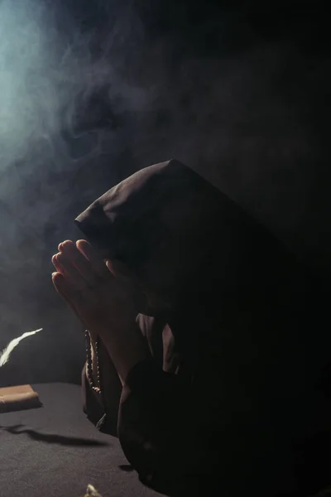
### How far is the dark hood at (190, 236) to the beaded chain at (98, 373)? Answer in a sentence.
A string stretched from the dark hood at (190, 236) to the beaded chain at (98, 373) would measure 355 mm.

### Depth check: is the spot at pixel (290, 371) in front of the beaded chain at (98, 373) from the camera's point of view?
Yes.

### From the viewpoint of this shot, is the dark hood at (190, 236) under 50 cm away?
No.

